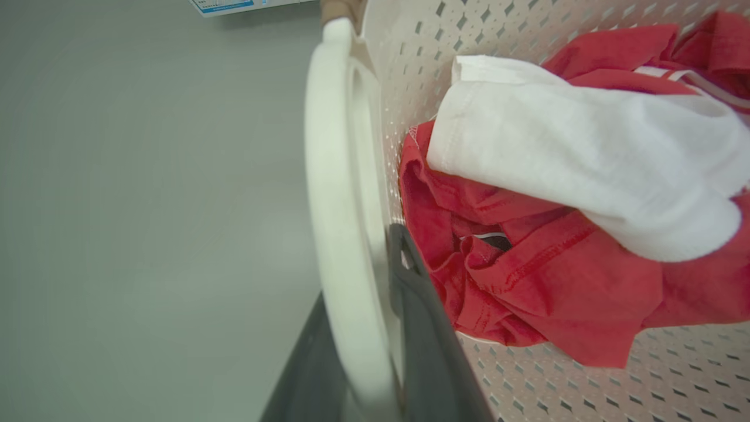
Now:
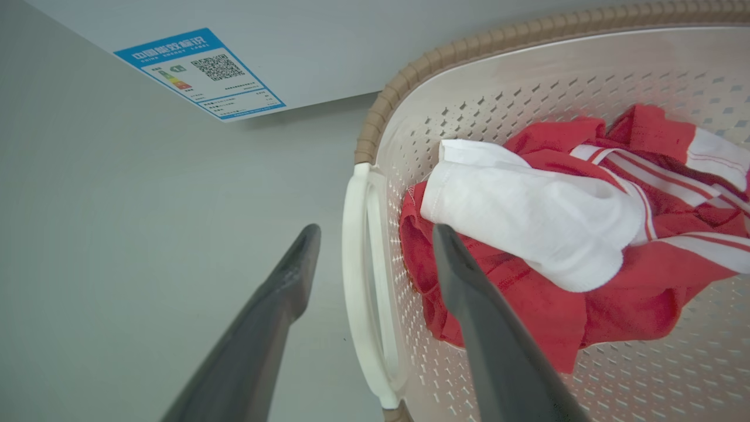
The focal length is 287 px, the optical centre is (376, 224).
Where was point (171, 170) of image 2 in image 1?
[144, 32]
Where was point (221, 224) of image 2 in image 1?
[190, 74]
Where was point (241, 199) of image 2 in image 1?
[206, 53]
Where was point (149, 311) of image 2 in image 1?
[126, 143]
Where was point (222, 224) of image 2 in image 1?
[191, 73]
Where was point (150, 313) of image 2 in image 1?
[128, 144]
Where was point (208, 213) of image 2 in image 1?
[178, 65]
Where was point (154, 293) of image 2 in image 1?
[131, 130]
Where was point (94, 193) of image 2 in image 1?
[72, 55]
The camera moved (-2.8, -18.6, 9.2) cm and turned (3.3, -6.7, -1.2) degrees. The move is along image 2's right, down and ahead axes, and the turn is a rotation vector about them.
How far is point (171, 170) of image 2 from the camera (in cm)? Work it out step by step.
In image 1: (144, 32)
Lens distortion: too large to triangulate
Depth ≈ 33.2 cm
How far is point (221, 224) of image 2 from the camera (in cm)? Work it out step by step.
In image 1: (190, 74)
Lens distortion: too large to triangulate
Depth ≈ 32.0 cm
